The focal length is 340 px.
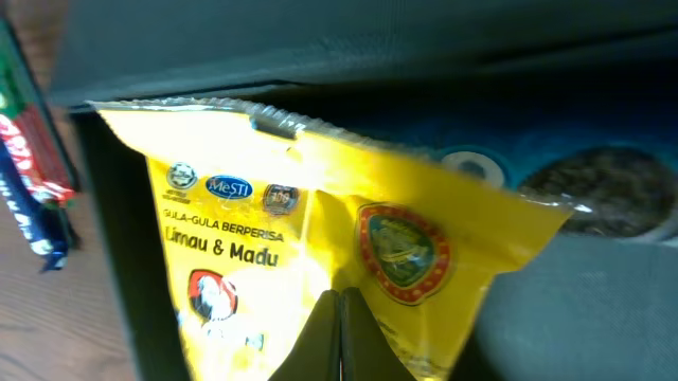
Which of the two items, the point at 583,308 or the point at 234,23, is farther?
the point at 583,308

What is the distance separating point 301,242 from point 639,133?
8.9 centimetres

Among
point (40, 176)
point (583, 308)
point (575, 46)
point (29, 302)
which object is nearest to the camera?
point (575, 46)

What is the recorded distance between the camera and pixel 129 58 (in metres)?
0.091

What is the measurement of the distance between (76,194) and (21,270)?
0.479ft

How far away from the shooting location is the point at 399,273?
9.6 centimetres

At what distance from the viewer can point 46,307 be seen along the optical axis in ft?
1.037

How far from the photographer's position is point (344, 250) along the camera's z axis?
0.100 m

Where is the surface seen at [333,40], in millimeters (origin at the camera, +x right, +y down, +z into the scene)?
(-1, -28, 66)

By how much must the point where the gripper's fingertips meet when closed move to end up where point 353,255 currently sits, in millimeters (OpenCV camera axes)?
(5, -16, 4)

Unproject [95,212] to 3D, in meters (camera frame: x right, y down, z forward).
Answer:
(-0.079, 0.008, 0.112)

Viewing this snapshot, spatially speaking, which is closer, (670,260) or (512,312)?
(670,260)

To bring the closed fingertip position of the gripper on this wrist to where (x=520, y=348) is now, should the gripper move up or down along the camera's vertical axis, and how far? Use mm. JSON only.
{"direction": "down", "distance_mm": 35}

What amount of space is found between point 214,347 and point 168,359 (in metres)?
0.030

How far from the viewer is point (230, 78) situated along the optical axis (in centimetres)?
7.7

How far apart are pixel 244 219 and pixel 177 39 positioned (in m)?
0.053

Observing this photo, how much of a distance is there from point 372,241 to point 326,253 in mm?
14

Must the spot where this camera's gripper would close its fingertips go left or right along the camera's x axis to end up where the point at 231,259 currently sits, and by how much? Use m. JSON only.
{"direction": "left", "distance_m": 0.034}

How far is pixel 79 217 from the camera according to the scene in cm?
25.6

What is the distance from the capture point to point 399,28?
0.061 m

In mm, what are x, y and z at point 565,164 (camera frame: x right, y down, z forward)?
(58, -6, 87)

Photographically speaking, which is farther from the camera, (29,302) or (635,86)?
(29,302)

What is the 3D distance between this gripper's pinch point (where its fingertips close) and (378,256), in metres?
0.020

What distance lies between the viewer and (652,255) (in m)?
0.121

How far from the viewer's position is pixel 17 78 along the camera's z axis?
0.227m

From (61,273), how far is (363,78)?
0.337 m

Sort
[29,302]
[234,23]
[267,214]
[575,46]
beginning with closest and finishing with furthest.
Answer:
1. [575,46]
2. [234,23]
3. [267,214]
4. [29,302]
